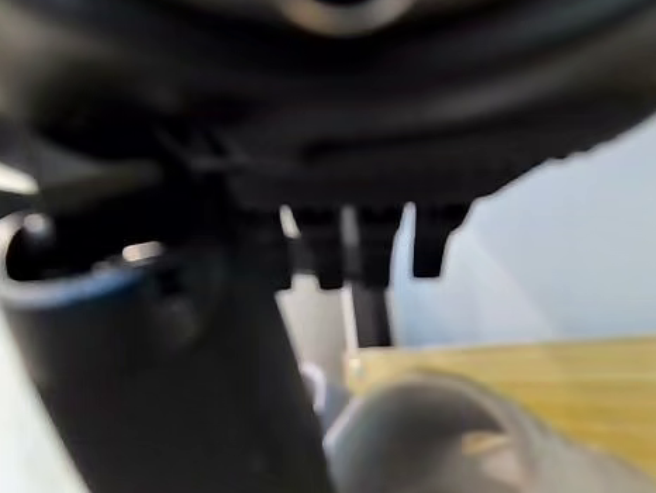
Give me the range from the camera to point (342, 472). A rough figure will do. about 138mm
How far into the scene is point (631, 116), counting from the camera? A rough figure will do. about 52mm
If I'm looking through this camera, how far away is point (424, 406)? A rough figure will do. about 164mm
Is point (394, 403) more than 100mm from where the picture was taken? yep
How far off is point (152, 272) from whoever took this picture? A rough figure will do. about 57mm
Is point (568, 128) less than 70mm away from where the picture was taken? yep
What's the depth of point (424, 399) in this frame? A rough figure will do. about 164mm
